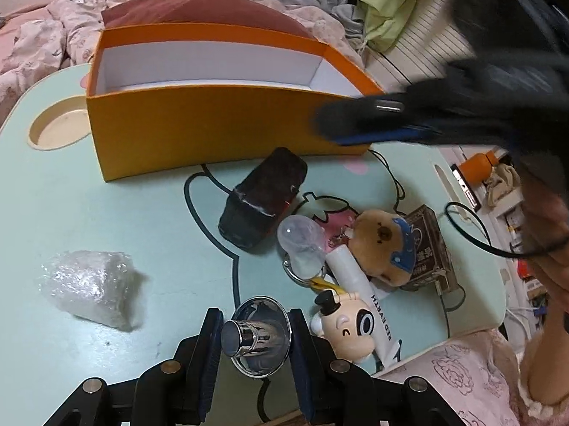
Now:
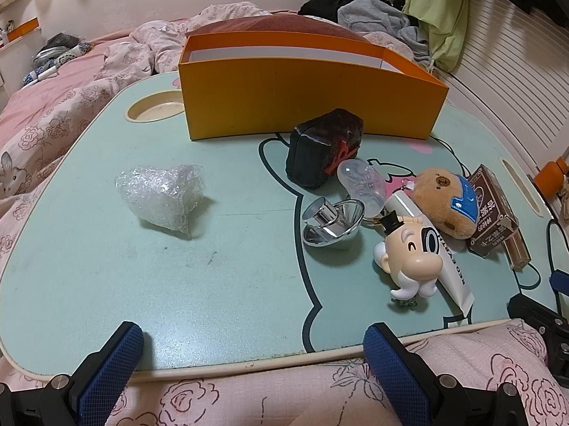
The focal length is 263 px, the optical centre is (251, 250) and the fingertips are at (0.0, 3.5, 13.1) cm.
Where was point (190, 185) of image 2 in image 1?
[120, 279]
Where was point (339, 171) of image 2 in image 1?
[279, 233]
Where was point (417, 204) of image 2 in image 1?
[357, 258]
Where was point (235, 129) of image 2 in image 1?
[155, 166]
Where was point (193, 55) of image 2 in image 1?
[106, 60]
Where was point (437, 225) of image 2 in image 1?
[373, 276]
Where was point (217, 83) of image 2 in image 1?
[134, 118]
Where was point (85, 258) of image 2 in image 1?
[28, 359]
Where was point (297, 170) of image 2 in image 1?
[234, 237]
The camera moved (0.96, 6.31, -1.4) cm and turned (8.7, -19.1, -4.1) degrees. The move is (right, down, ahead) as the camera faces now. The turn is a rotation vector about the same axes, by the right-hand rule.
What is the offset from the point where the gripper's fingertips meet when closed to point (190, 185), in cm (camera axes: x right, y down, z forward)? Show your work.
In image 1: (120, 279)
Lens distortion: large, but it has little effect on this depth
Without the rotation = (120, 279) rotated by (-8.7, 19.1, 4.1) degrees = (212, 310)
Shift in y = 310 − 185 = 125 px
Pixels from centre = 310 − 250 = 60 px
Depth = (focal length × move down − pixels from centre × move ahead) / shift = (263 × 6.31 − 60 × (-1.4)) / 125 = (1659.53 − (-84)) / 125 = 1743.53 / 125 = 13.9 cm
Right of the camera ≈ -3.4 cm
Down from the camera ≈ -3.6 cm
Offset = (right, down, depth) − fingertips = (-3.4, -3.6, 13.9) − (0.0, 3.5, 13.1) = (-3.4, -7.1, 0.8) cm
Between the fingers? no
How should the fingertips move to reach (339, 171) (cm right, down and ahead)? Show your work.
In image 1: (279, 233)
Lens distortion: small
Without the rotation = (279, 233) rotated by (-8.7, 19.1, 4.1) degrees = (375, 279)
Shift in y = 279 − 171 = 108 px
Pixels from centre = 279 − 250 = 29 px
Depth = (focal length × move down − pixels from centre × move ahead) / shift = (263 × 6.31 − 29 × (-1.4)) / 108 = (1659.53 − (-40.6)) / 108 = 1700.13 / 108 = 15.7 cm
Right of the camera ≈ 5.6 cm
Down from the camera ≈ -5.1 cm
Offset = (right, down, depth) − fingertips = (5.6, -5.1, 15.7) − (0.0, 3.5, 13.1) = (5.6, -8.6, 2.6) cm
Between the fingers? no
